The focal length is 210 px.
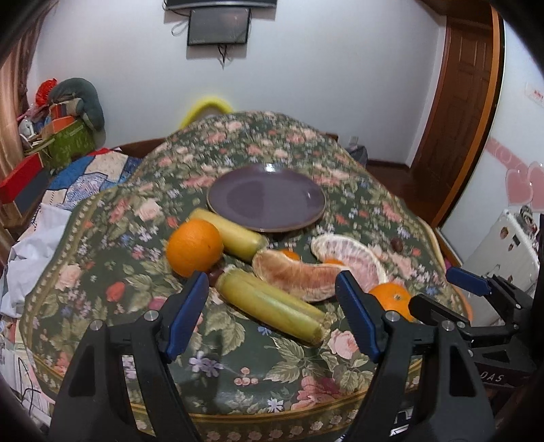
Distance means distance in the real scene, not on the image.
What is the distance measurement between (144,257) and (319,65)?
1653 mm

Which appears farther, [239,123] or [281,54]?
[281,54]

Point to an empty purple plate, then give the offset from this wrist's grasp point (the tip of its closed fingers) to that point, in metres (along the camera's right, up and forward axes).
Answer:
(266, 199), offset (-0.010, 0.069, 0.221)

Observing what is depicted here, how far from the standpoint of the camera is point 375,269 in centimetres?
23.5

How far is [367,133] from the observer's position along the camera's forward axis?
172.5 cm

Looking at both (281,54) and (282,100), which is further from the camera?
(282,100)

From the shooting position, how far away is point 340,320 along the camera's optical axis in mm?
194

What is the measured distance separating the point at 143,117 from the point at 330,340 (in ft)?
5.523

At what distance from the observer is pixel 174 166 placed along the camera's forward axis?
0.478 meters

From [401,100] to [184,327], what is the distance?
227.3 centimetres

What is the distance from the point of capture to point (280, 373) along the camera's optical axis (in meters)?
0.142

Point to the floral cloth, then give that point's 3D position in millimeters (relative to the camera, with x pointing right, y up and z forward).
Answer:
[238,357], at (-30, -119, 151)

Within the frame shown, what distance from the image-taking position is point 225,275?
0.628ft

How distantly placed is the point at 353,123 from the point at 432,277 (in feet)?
5.675

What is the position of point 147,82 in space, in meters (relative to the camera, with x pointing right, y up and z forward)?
(-0.880, 0.964, 1.032)

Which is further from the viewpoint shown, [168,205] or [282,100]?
[282,100]

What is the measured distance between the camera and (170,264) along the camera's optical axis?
0.647 ft

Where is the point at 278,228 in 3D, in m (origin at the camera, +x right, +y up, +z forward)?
(0.008, -0.012, 0.288)

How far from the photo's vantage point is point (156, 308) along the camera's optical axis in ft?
0.563

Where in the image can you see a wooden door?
(466,102)
